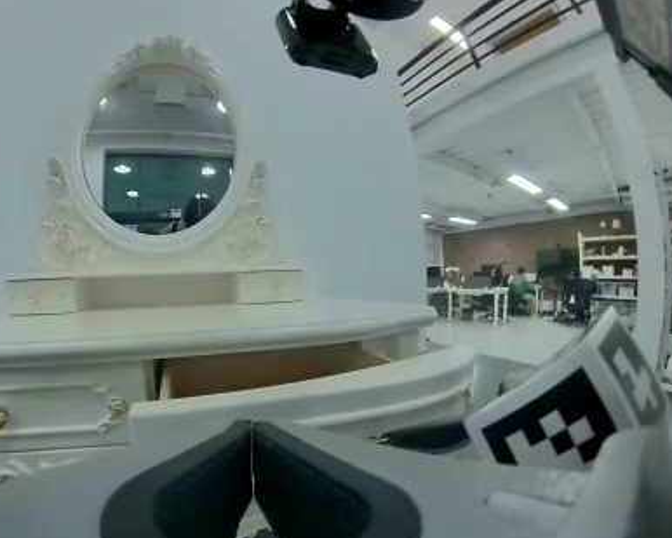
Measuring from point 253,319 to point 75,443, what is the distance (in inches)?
12.16

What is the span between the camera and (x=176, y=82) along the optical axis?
2.095 ft

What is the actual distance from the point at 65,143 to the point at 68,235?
269 mm

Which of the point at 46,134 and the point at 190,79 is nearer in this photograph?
the point at 46,134

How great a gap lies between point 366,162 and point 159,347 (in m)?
0.97

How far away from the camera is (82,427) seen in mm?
187

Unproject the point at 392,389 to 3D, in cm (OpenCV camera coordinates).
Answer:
(5.5, 10.6, 23.2)

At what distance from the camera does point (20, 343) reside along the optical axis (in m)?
0.15

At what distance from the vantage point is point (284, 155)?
0.81m

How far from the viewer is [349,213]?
3.094 ft

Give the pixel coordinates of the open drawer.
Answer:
(302,382)

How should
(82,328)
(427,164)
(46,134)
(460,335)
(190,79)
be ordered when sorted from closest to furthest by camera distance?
(82,328), (46,134), (190,79), (427,164), (460,335)

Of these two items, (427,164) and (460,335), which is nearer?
(427,164)

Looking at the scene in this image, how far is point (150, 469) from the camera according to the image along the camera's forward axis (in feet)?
0.16

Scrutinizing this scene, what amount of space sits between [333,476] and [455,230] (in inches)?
275.95

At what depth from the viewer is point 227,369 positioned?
312 millimetres

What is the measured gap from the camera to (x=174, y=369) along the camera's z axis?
0.27 m

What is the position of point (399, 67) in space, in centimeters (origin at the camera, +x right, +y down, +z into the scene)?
(121.0, -323.9, 392.4)
